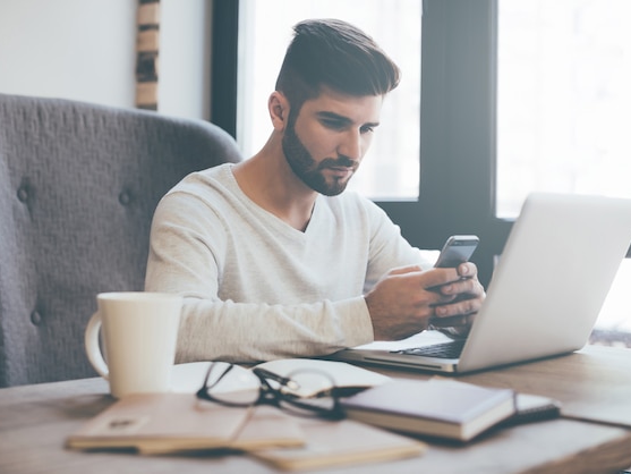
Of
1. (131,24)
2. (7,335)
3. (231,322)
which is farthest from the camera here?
(131,24)

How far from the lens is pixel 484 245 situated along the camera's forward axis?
1.87 metres

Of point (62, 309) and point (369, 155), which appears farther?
point (369, 155)

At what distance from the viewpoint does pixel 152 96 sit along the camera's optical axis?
2194 mm

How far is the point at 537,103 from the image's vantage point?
1.84 m

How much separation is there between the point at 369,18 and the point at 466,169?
52cm

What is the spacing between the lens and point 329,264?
62.8 inches

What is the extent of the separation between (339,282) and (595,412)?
0.81 meters

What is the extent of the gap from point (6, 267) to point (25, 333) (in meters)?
0.13

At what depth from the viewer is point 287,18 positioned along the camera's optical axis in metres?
2.29

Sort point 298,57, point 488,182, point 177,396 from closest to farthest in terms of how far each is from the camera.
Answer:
point 177,396 < point 298,57 < point 488,182

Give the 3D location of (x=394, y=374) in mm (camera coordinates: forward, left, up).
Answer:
(1032, -104, -180)

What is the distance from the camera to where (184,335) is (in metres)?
1.12

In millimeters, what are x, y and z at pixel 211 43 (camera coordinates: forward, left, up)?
(2384, 317, 587)

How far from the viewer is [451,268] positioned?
3.68 ft

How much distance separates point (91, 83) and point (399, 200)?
34.3 inches

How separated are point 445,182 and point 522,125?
0.73 feet

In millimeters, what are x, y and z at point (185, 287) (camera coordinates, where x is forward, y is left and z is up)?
(1218, 202, -78)

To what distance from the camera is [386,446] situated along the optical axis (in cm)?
63

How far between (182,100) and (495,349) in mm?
1490

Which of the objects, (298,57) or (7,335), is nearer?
(7,335)

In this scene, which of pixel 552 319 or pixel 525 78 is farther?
pixel 525 78

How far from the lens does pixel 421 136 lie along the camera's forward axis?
76.8 inches
